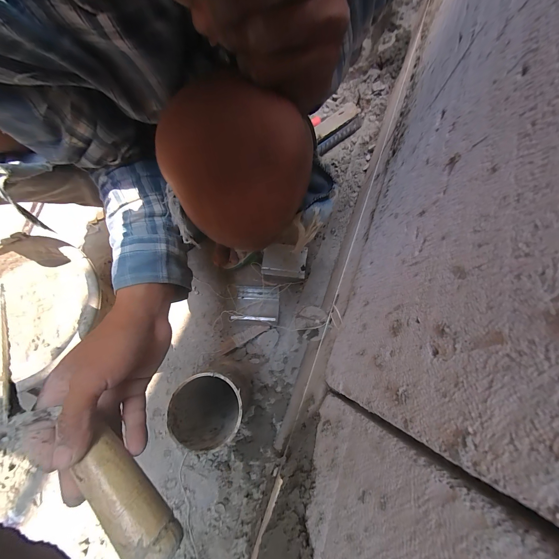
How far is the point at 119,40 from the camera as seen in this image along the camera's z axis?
159 mm

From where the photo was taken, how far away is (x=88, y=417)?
17.2cm

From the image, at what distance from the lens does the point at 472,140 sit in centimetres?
10.7

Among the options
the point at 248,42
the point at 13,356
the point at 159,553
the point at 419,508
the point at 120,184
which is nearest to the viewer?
the point at 419,508

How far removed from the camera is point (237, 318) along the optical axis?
46.0 centimetres

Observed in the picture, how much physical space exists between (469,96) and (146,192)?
0.306m

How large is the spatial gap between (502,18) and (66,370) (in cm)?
36.1

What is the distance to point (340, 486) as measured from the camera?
0.113 metres

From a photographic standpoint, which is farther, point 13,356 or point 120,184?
point 13,356

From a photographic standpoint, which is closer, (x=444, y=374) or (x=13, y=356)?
(x=444, y=374)

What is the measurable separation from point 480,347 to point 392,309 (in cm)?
6.3

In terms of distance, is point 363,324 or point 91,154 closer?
point 363,324

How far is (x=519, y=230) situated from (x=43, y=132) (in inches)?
13.22

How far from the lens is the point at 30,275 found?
41.4cm

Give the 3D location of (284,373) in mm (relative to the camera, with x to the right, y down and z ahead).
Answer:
(10, 170, 428)

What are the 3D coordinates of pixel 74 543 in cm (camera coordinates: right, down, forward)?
(-33.3, 42.8, 38.4)

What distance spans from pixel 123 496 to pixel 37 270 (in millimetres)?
440

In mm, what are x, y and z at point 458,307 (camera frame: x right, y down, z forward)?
(57, 9, 75)

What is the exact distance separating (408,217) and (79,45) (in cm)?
25.7

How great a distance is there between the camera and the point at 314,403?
8.89 inches

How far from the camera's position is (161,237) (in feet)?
0.872

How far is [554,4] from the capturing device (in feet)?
0.277

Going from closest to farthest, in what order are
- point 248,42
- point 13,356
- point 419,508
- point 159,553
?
1. point 419,508
2. point 248,42
3. point 159,553
4. point 13,356
